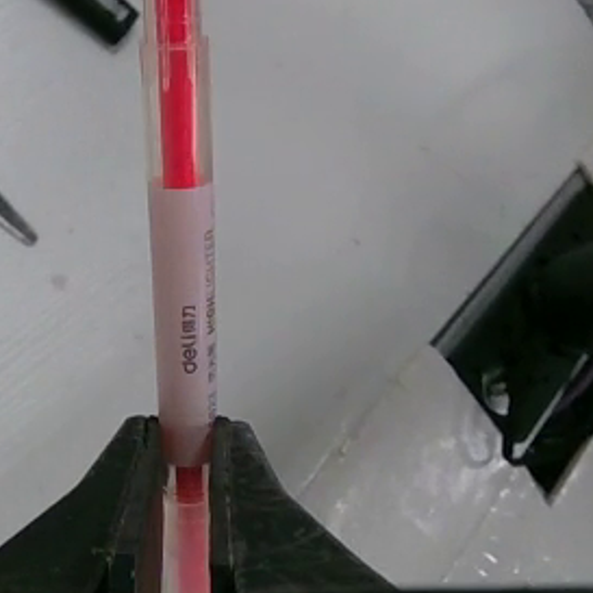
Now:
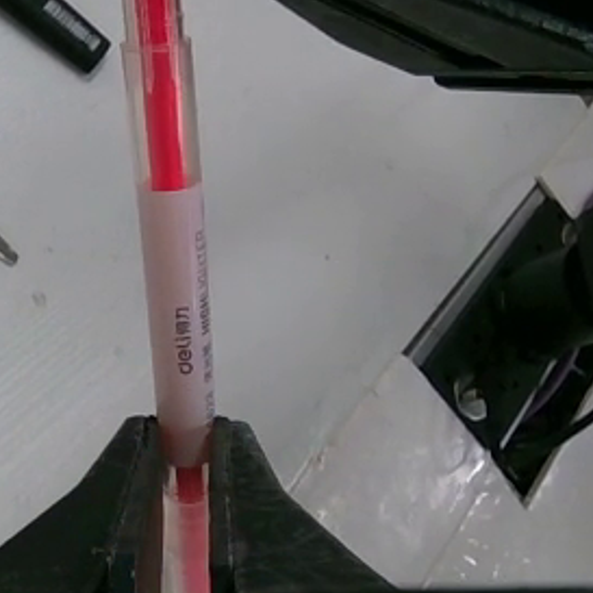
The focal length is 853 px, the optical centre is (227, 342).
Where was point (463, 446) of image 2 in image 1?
[488, 440]
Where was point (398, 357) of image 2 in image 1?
[425, 347]
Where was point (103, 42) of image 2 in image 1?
[131, 13]
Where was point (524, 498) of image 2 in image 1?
[549, 495]
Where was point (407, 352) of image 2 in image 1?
[434, 342]
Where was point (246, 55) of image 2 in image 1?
[280, 28]
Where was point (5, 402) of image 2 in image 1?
[20, 388]
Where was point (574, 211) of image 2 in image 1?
out of view
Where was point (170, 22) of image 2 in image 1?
moved
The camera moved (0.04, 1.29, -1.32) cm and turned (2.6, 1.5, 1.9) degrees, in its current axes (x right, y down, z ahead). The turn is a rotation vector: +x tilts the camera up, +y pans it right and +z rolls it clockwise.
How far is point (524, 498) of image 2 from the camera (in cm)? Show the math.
Match in image 1: (549, 495)
Lens distortion: small
With the camera's turn undone = (549, 495) rotated by (-2.6, -1.5, -1.9) degrees = (532, 523)
Parallax in y = 523 - 498 = 25 px
Pixels from centre = 523 - 342 = 181 px
Depth = (focal length * move down - pixels from centre * move ahead) / parallax = (853 * 1.29 - 181 * (-1.32)) / 25 = (1100.37 - (-238.92)) / 25 = 1339.29 / 25 = 53.6 cm
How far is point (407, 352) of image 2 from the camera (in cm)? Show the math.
Match in image 1: (434, 342)
Lens distortion: small
With the camera's turn undone = (434, 342) rotated by (-2.6, -1.5, -1.9) degrees = (411, 374)
Parallax in y = 374 - 352 = 22 px
Pixels from centre = 374 - 342 = 32 px
Depth = (focal length * move down - pixels from centre * move ahead) / parallax = (853 * 1.29 - 32 * (-1.32)) / 22 = (1100.37 - (-42.24)) / 22 = 1142.61 / 22 = 51.9 cm
